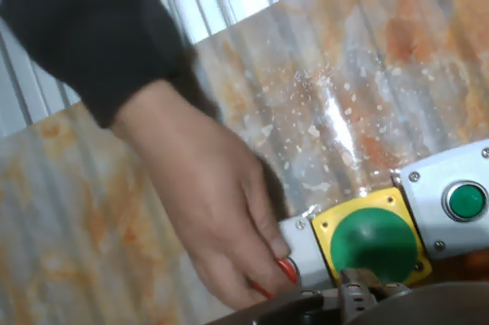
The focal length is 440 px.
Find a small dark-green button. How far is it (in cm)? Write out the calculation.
Location: (468, 199)
Edge pixels: (449, 201), (485, 201)
Apparent size = 485 − 449 = 36 px
True size ≈ 2.4 cm
Depth = focal length × true size ÷ apparent size = 440 × 2.4 ÷ 36 = 29.3 cm
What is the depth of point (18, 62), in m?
0.446
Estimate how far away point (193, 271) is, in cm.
41.8
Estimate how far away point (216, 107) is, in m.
0.414
